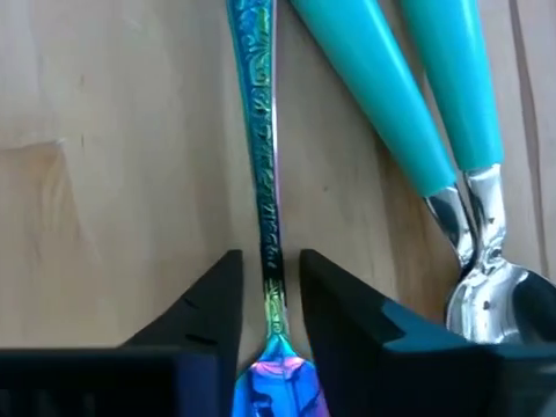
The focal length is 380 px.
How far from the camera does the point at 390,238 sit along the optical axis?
90mm

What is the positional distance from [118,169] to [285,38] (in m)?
0.046

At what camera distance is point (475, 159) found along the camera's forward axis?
0.086m

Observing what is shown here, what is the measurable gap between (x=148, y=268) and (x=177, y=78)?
4.1cm

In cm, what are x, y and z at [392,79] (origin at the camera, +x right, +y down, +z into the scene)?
(2.3, -2.6, 7.8)

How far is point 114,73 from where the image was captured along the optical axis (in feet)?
0.252

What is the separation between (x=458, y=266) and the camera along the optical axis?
0.302 ft

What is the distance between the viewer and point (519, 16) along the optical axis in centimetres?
8.3

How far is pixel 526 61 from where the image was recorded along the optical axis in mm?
83

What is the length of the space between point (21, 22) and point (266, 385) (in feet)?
0.322

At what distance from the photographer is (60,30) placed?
7.3 cm

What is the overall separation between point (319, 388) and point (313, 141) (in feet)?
0.203

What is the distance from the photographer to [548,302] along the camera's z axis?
9.3cm

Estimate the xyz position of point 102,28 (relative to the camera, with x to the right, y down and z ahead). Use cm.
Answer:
(-3.7, -3.8, 7.5)

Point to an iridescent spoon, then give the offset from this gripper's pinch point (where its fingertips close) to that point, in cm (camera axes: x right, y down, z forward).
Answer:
(260, 151), offset (-0.5, -3.1, -2.4)
